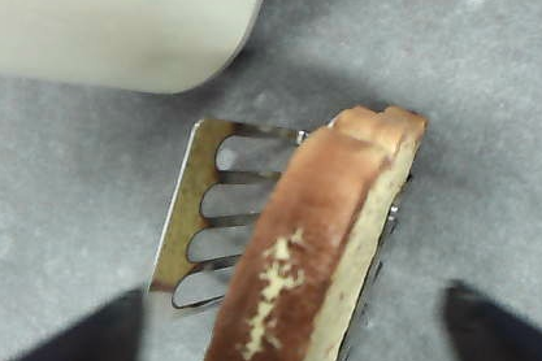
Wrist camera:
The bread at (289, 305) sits 3 centimeters from the gripper's fingertips.
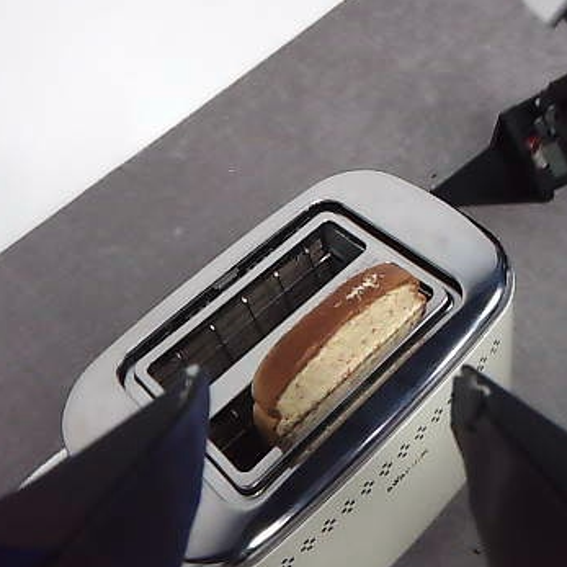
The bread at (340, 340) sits 23 centimeters from the gripper's fingertips.
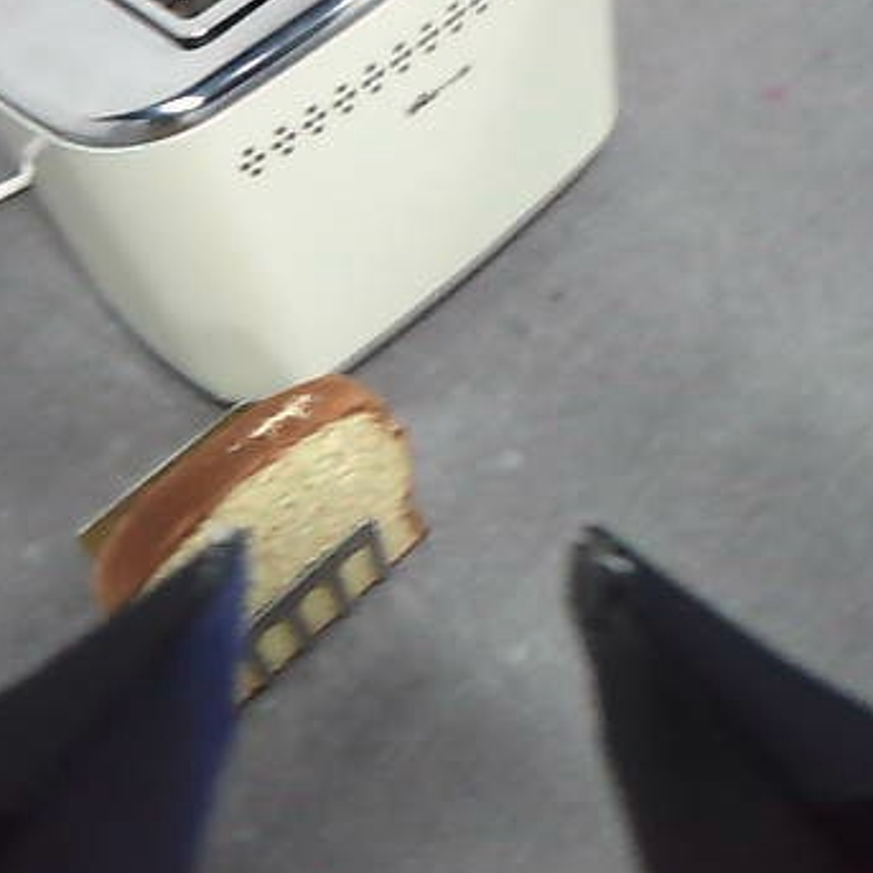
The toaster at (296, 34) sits 27 centimeters from the gripper's fingertips.
